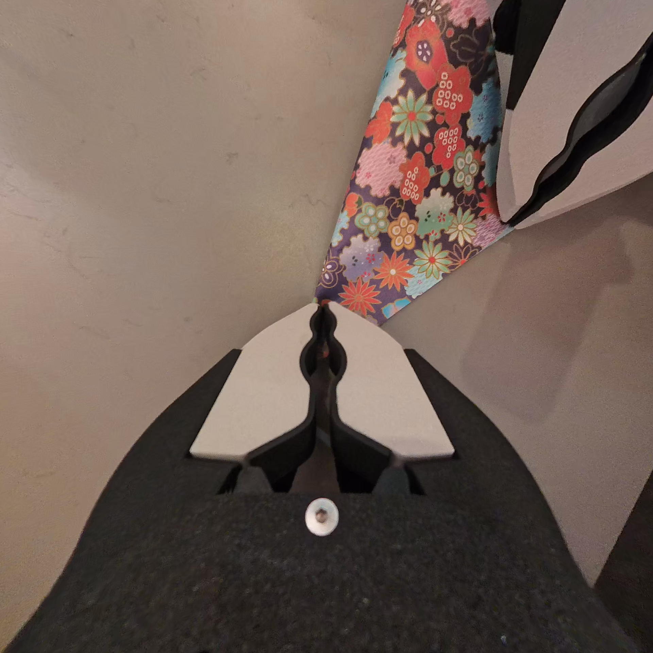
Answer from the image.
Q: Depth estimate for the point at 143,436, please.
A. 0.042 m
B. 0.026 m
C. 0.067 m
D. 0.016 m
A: C. 0.067 m
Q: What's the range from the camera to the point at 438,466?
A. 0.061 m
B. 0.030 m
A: A. 0.061 m
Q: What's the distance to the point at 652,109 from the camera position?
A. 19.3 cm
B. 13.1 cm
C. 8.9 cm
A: C. 8.9 cm
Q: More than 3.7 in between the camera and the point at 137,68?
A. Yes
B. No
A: A. Yes
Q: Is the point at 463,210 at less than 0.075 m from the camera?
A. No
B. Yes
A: A. No
